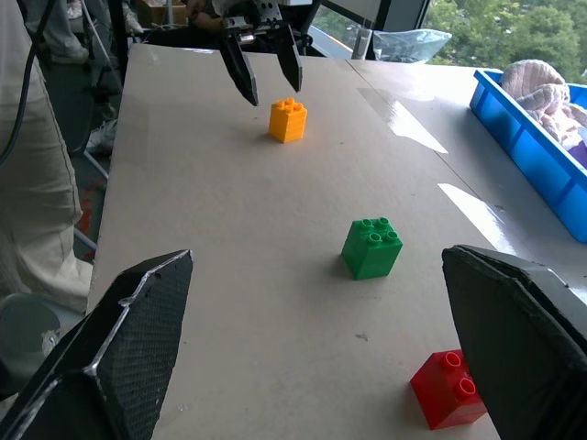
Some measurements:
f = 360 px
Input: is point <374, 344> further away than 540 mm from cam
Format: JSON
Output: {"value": false}
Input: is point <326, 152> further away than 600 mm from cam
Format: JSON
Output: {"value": false}
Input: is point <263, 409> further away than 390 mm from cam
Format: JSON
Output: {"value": false}
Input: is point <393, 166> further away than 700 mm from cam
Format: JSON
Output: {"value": false}
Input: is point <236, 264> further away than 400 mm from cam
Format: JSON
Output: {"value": false}
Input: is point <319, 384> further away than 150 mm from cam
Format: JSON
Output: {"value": true}
